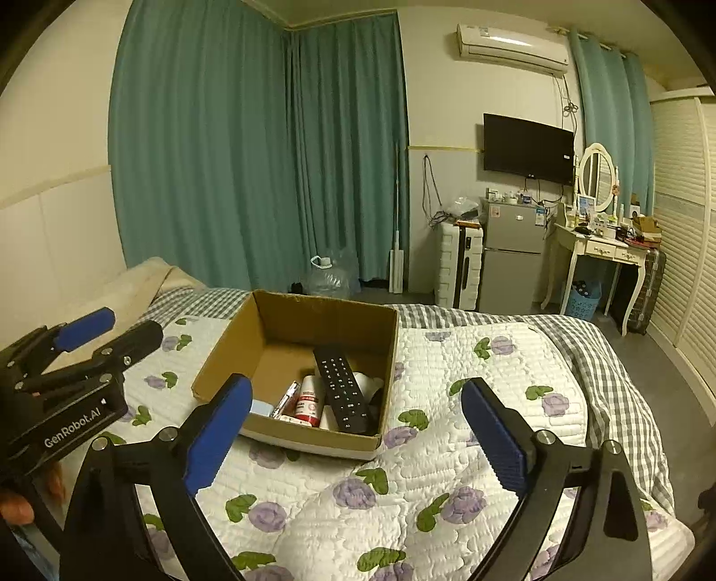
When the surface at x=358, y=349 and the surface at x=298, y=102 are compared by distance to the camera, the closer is the surface at x=358, y=349.
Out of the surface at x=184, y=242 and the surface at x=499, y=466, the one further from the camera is the surface at x=184, y=242.
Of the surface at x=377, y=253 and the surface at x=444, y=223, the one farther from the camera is the surface at x=377, y=253.
